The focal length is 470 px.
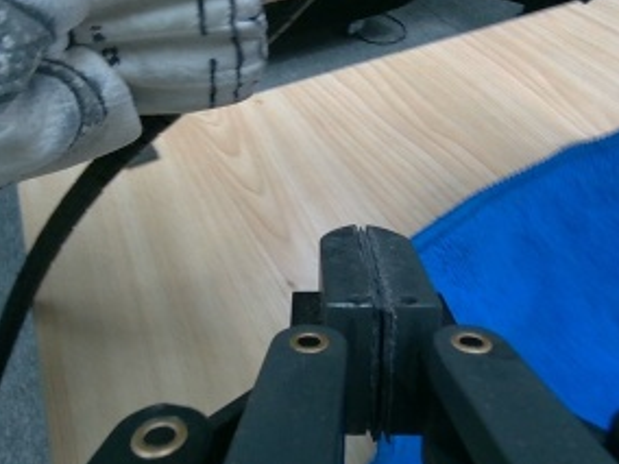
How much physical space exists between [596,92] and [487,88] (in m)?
0.076

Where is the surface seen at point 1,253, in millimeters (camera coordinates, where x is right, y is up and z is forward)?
(-696, -49, 1073)

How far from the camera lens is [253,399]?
2.34 inches

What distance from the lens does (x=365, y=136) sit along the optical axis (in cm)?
30.9

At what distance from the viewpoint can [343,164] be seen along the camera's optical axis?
0.291 metres

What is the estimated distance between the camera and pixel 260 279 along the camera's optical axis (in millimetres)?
236

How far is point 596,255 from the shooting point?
22.6 centimetres

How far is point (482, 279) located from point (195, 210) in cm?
15.9

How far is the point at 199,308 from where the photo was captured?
0.742 feet

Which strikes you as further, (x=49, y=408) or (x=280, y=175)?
(x=280, y=175)

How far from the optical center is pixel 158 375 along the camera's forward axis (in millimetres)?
204

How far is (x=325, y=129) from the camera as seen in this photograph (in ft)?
1.035

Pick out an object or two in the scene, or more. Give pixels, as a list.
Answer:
- black cable (31, 290)
- patterned sleeve (22, 72)

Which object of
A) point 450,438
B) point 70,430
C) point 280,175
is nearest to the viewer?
point 450,438

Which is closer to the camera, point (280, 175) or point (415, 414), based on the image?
point (415, 414)

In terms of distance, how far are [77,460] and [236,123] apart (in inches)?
8.66

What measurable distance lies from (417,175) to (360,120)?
0.064 m

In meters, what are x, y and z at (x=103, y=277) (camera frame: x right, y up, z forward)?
(-0.105, -0.023, 0.241)
